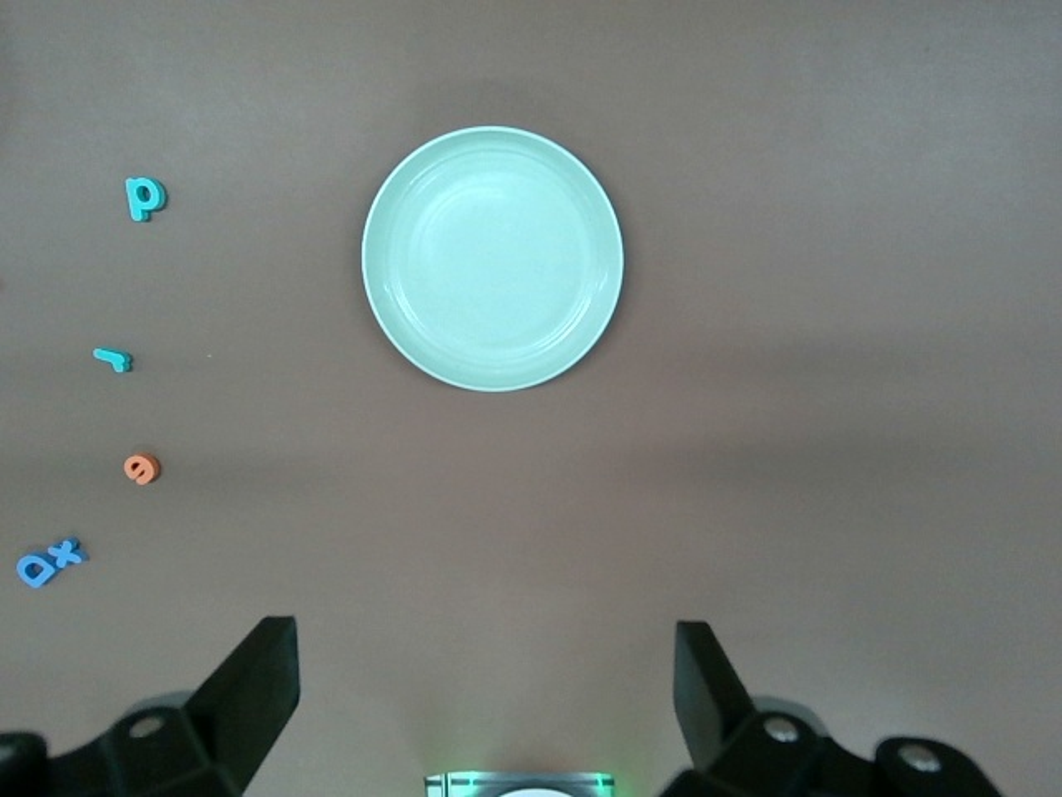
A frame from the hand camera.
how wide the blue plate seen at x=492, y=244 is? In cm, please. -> 19.7 cm
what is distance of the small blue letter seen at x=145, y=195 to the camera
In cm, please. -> 49.7 cm
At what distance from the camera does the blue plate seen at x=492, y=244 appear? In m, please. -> 0.504 m
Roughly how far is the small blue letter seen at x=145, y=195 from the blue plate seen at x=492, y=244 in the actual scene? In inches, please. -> 10.8 in
